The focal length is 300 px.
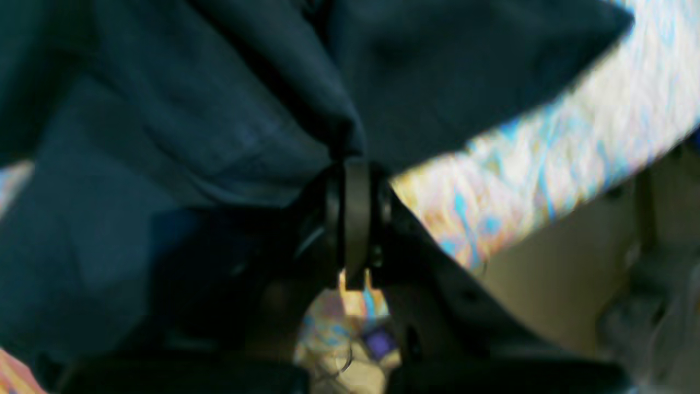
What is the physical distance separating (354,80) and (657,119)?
0.340m

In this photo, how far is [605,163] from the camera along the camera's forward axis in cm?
26.5

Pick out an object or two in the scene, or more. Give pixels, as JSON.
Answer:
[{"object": "t-shirt", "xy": [218, 137]}]

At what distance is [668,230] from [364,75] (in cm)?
254.0

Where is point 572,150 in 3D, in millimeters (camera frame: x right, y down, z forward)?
(180, -41, 245)

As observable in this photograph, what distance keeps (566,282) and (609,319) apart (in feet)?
1.507

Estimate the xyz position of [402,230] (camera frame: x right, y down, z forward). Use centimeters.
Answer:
(1.3, 0.8, 8.1)

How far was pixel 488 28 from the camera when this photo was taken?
17.9 centimetres

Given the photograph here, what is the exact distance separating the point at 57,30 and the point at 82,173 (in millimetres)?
57

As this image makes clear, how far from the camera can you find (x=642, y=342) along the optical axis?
1528mm

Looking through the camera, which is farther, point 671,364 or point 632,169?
point 671,364

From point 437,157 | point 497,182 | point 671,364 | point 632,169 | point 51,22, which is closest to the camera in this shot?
point 51,22

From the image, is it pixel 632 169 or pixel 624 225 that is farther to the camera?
pixel 624 225

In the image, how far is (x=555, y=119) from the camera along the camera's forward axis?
0.235 m

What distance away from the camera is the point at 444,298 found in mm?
61

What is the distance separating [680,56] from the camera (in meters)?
0.313

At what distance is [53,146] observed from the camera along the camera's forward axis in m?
0.122

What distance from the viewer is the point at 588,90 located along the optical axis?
251 millimetres
